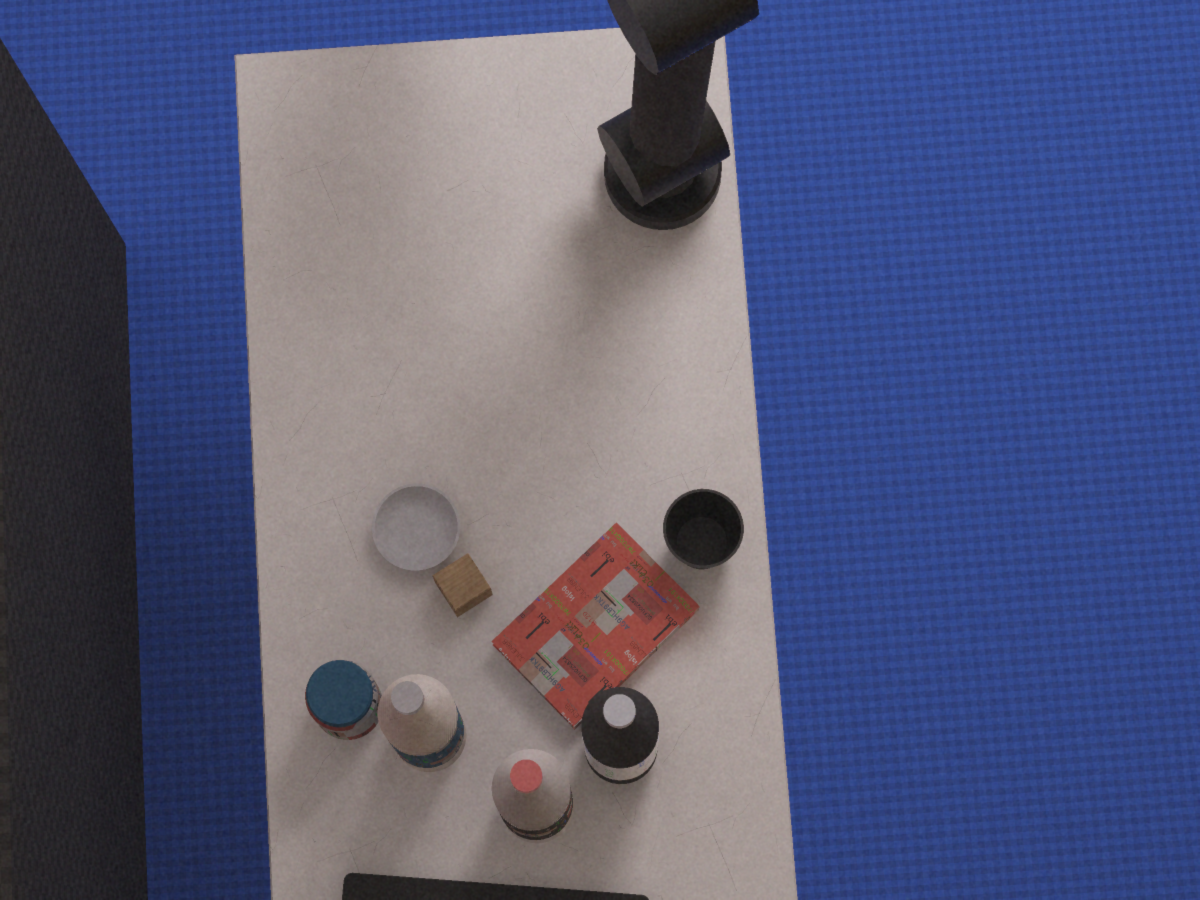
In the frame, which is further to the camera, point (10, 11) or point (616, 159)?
point (10, 11)

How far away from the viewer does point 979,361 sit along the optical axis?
3722mm

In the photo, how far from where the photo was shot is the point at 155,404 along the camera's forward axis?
12.215 ft

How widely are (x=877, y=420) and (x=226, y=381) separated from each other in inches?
33.99

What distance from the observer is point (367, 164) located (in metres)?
3.066

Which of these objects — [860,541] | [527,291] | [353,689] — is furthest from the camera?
[860,541]

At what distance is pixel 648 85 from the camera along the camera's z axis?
267.2 cm

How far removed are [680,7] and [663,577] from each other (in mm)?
702

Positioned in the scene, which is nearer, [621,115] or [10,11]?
[621,115]

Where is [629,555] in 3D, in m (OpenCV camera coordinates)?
(0.031, 0.110, 2.941)

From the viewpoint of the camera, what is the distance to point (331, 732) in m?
2.874

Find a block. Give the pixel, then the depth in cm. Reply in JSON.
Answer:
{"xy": [462, 585], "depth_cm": 291.7}

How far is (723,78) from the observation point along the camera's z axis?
3.083 metres

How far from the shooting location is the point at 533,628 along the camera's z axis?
2926 millimetres

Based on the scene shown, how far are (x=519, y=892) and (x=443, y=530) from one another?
1.274 feet

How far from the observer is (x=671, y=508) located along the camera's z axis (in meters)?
2.901

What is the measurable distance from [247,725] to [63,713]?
536 mm

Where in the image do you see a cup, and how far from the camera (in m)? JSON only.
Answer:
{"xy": [703, 528], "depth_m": 2.968}

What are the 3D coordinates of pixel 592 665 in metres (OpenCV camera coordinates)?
(-0.008, 0.224, 2.916)
